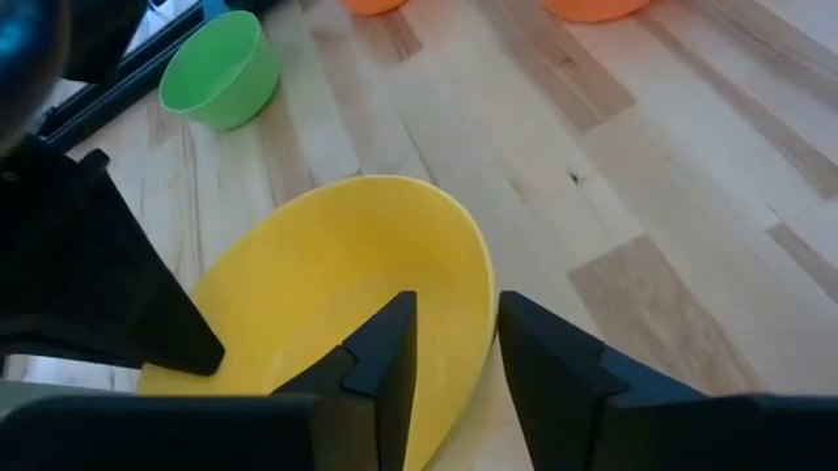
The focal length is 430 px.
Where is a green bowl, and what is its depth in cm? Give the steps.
Location: (223, 45)
Edges: (186, 116), (262, 32)
Span in pixels = √((262 − 186)² + (116 − 32)²) = 113 px
Real span ≈ 10.2 cm
Depth = focal length × real span ÷ span in pixels = 430 × 10.2 ÷ 113 = 38.8 cm
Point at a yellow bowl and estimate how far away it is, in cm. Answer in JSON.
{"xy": [373, 237], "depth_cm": 15.6}
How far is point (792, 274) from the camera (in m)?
0.191
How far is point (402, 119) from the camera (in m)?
0.327
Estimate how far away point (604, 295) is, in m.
0.219
